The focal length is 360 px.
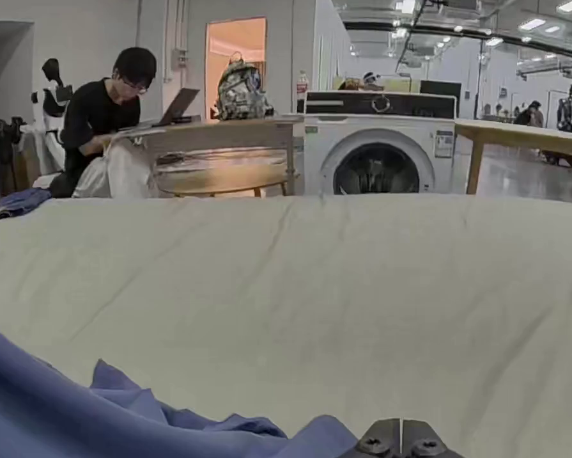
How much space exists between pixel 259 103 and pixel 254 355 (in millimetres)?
1510

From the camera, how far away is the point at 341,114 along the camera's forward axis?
4.474 feet

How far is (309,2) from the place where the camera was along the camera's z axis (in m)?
5.716

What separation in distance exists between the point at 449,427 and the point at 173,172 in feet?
6.278

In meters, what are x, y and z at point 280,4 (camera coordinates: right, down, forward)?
(-0.346, -3.946, 5.795)

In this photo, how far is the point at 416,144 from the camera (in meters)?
1.340

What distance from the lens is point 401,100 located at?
130.1cm

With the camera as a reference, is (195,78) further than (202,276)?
Yes

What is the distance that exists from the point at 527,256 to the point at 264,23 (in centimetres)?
669.2

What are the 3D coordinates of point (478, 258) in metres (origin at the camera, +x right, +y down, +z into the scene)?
(0.288, 0.042, 0.494)

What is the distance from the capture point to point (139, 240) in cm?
69.1

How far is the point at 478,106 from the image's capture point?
22.380ft

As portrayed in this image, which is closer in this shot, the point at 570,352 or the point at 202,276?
the point at 570,352

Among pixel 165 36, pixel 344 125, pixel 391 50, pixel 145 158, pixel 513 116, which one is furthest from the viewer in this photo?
pixel 391 50

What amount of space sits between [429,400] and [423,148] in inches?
49.06

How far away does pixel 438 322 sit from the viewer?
1.177 feet

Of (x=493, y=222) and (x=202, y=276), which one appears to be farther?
(x=493, y=222)

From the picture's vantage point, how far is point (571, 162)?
4843mm

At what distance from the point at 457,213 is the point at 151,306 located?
23.68 inches

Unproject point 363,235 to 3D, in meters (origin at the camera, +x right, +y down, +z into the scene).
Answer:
(0.134, 0.010, 0.620)

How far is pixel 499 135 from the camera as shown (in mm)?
1259

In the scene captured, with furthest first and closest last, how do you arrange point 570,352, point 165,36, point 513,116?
1. point 513,116
2. point 165,36
3. point 570,352

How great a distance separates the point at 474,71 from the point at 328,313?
824.7 cm
